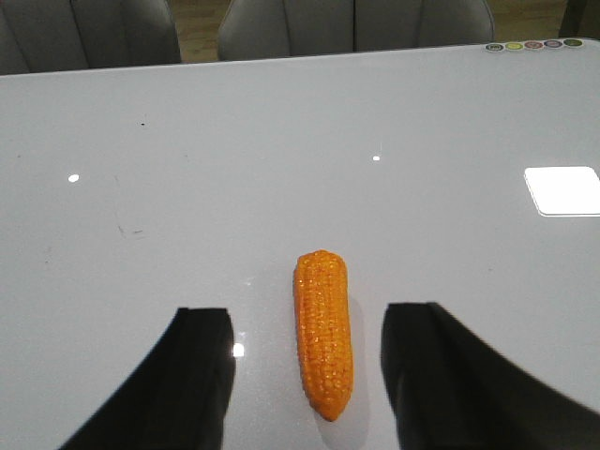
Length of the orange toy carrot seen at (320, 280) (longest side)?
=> ~133 mm
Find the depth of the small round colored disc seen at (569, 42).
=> ~727 mm
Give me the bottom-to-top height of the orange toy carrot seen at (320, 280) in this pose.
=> ~44 mm
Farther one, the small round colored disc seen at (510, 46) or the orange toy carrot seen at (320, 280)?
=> The small round colored disc
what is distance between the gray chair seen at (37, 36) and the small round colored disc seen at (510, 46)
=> ~973 mm
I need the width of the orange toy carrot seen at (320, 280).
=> ~39 mm
